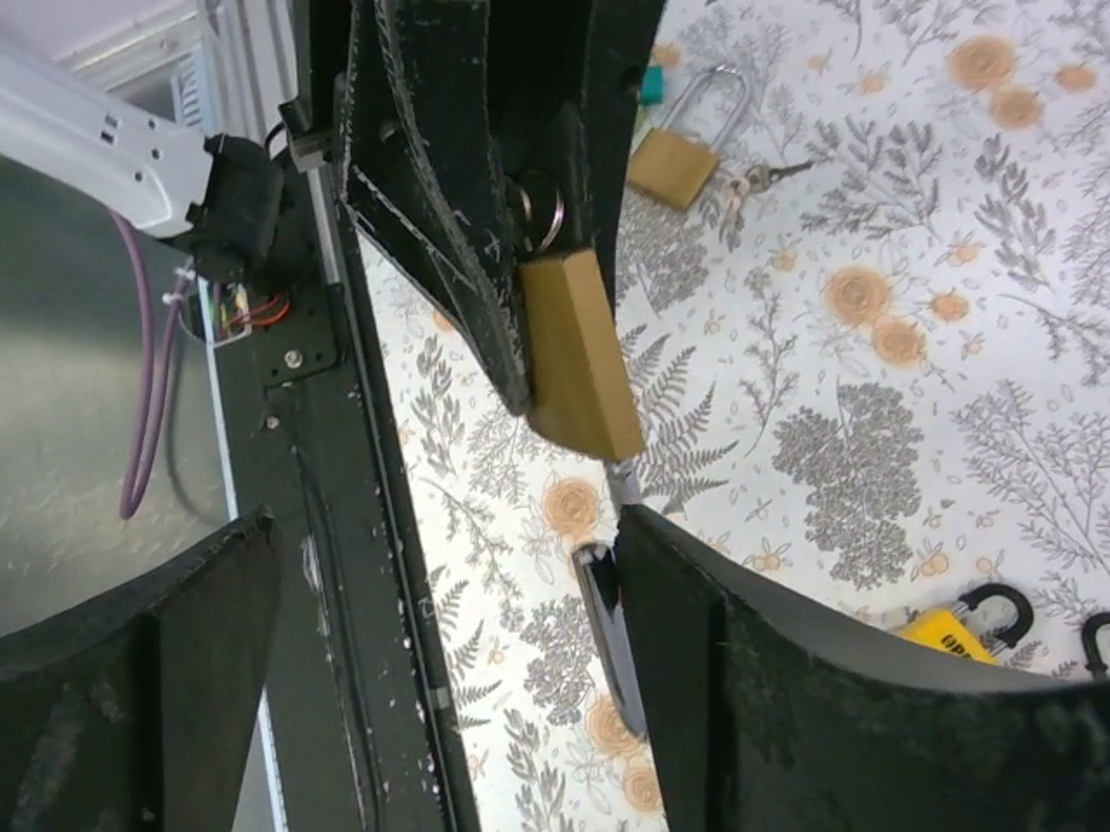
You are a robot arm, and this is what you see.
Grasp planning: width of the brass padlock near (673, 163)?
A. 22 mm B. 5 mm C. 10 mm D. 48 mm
D
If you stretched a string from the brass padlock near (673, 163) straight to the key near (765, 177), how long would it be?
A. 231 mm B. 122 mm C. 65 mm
C
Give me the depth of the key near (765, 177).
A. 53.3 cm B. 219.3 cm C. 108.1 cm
A
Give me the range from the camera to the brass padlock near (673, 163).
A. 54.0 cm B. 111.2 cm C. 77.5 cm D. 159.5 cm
A
